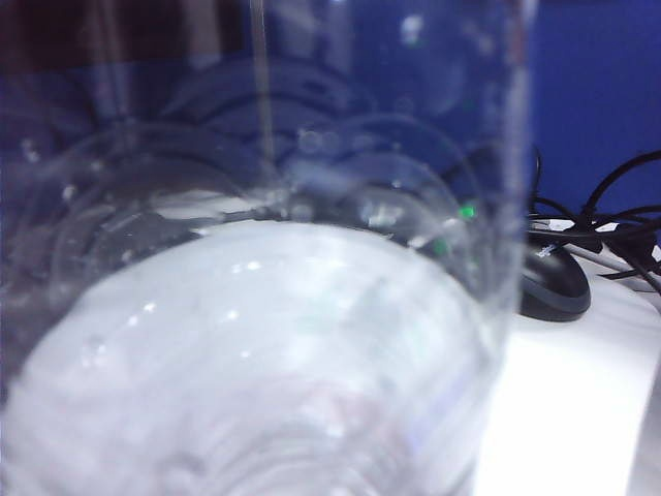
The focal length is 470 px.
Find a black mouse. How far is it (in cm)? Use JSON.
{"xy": [554, 284], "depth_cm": 26.6}
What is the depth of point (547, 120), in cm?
46.0
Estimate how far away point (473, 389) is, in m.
0.217
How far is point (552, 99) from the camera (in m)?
0.453
